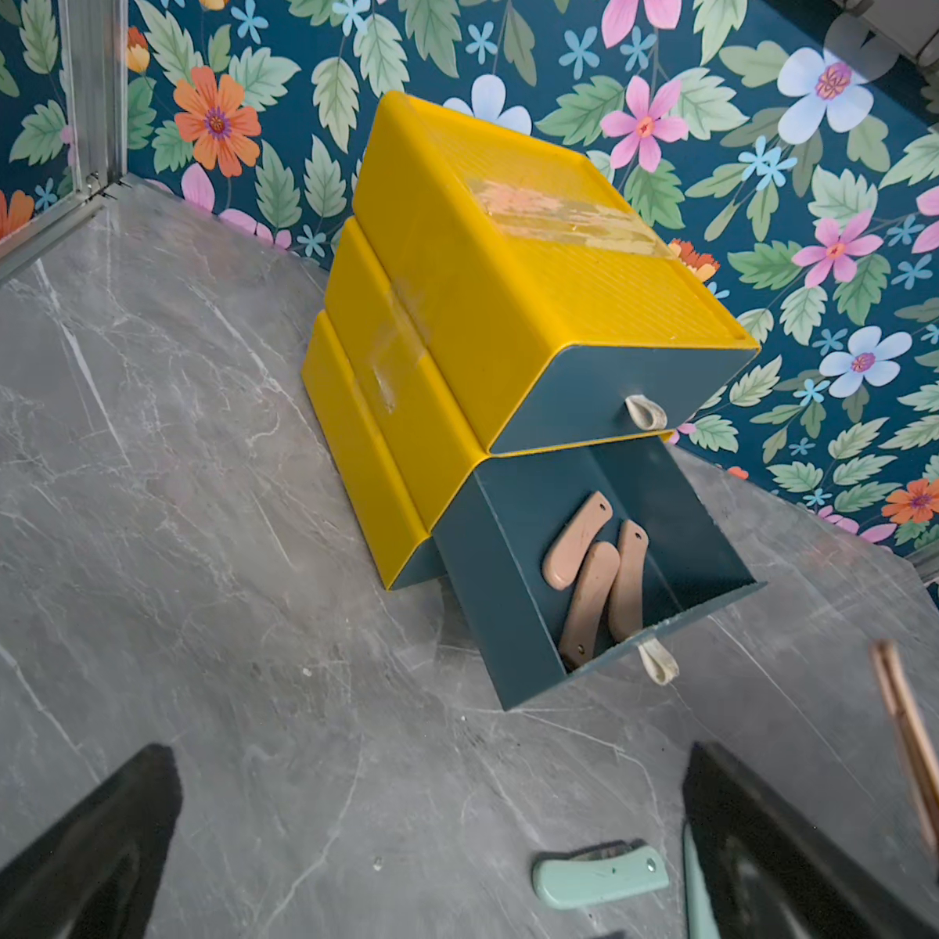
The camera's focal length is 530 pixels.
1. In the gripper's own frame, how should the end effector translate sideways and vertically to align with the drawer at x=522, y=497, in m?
You'd move 0.056 metres to the right and 0.094 metres down.
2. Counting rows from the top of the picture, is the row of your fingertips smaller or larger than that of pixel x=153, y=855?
The row number is smaller for the fingertips.
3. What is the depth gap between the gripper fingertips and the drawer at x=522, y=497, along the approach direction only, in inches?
10.3 inches in the pointing direction.
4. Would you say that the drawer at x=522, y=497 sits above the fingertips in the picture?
Yes.
